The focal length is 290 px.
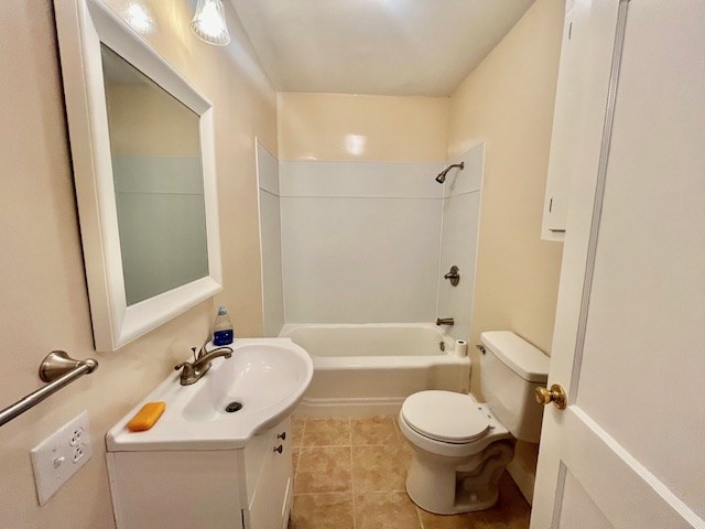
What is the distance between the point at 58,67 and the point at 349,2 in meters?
1.31

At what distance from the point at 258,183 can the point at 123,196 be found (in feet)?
4.01

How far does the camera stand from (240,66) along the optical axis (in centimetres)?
154

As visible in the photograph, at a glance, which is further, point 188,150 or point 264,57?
point 264,57

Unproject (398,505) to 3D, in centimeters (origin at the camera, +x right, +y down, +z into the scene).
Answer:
(23, 119, 142)

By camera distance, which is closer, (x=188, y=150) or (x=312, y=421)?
(x=188, y=150)

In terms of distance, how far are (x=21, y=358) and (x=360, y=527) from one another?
1.46 m

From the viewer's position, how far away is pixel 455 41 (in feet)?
5.45

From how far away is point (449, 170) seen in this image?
2.38m

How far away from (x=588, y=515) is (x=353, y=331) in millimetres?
2090

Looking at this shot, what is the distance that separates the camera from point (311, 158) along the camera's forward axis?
2.47m

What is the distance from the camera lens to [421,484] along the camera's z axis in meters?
1.41

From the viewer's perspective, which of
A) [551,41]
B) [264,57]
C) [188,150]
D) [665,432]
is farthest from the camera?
[264,57]

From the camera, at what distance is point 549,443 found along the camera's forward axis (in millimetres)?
806

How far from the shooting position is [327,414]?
204 cm

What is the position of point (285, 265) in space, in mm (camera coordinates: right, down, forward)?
(-604, 5, 2611)

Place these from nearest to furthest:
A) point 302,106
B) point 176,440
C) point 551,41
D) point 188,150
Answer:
point 176,440 → point 188,150 → point 551,41 → point 302,106

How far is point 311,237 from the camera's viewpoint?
8.51 feet

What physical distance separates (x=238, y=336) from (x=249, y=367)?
0.39 meters

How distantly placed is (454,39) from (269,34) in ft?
3.44

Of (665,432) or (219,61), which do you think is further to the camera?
(219,61)

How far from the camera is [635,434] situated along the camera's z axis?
548 millimetres

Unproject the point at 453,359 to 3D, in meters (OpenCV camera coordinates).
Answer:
(0.71, 0.67, 2.02)
